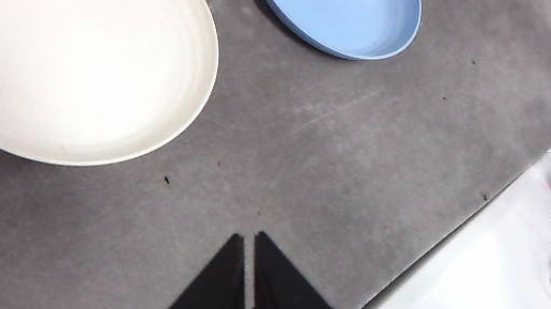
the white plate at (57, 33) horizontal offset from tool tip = left by 14cm
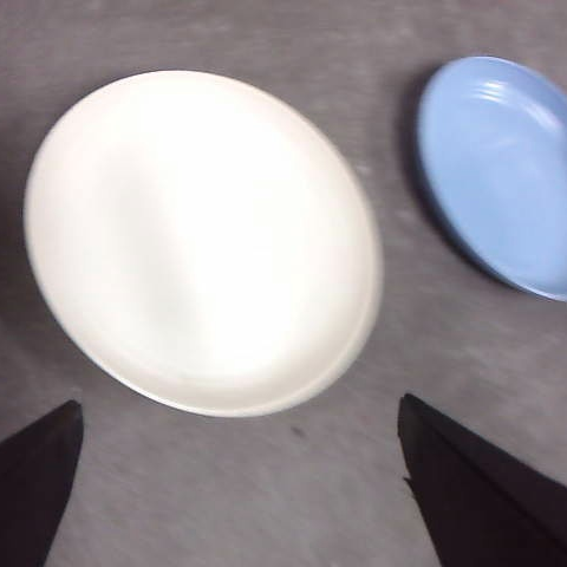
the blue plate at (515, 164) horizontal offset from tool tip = right by 22cm
